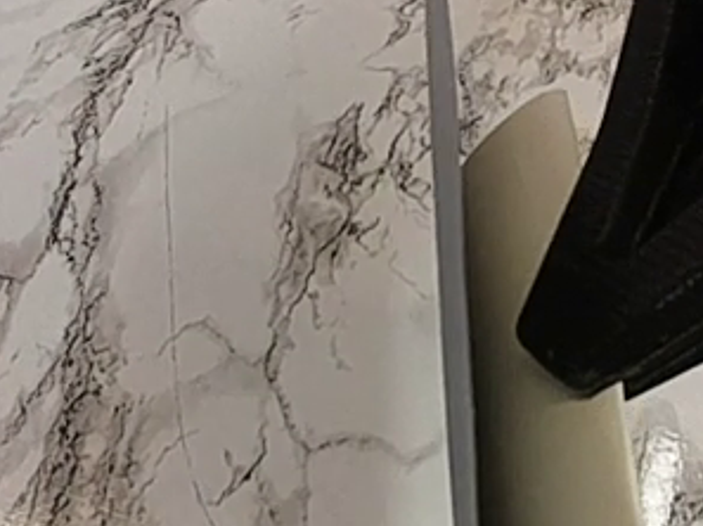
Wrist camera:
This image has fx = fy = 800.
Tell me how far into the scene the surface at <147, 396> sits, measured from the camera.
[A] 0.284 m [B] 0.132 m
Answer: A
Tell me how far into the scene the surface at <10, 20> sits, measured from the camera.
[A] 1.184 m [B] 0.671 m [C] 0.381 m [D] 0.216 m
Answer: C
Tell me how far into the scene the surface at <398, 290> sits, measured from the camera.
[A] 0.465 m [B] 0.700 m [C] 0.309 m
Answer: C
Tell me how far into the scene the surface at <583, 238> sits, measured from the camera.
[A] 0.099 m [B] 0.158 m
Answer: A
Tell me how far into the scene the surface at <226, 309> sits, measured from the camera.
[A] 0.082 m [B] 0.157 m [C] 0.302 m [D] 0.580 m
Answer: C
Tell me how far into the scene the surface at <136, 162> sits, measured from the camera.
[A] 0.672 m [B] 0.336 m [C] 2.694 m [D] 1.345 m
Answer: B
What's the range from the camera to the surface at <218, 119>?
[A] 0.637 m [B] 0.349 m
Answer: B
